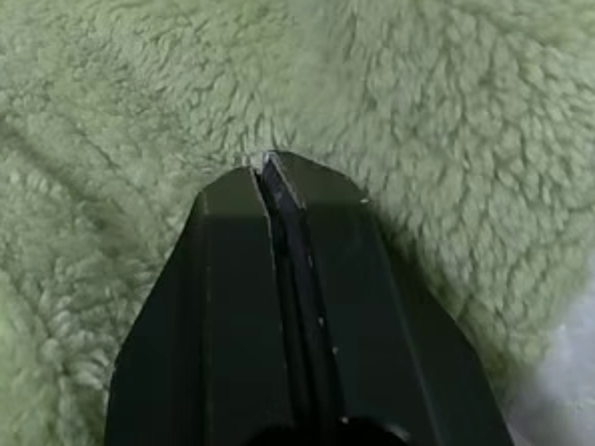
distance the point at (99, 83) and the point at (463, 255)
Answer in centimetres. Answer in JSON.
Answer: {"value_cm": 5.3}
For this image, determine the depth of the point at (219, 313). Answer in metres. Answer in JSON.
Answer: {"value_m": 0.066}
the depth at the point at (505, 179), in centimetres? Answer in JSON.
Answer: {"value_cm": 8.3}
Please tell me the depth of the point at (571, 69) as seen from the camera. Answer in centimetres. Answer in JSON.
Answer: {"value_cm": 8.1}
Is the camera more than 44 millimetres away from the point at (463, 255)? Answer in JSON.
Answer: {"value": true}
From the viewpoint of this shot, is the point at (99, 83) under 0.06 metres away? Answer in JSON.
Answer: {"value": false}
